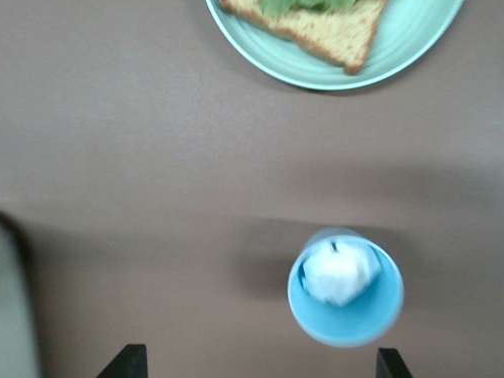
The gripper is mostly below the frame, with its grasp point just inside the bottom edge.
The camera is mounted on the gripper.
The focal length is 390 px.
is the sky blue cup at (354, 325) on the gripper's right side
Answer in JSON.
=> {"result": true}
Along the gripper's axis, how far is the sky blue cup at (354, 325) ahead of the jaws? In centimeters, please. Answer in JSON.
=> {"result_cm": 12.2}
